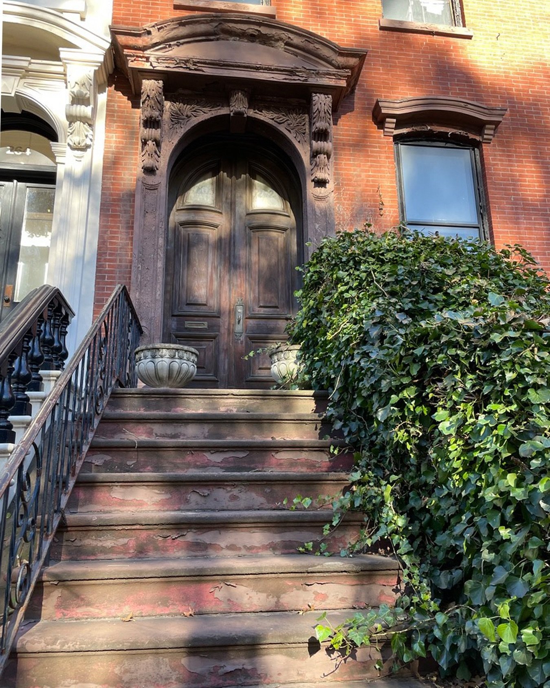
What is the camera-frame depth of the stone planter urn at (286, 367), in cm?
517.2
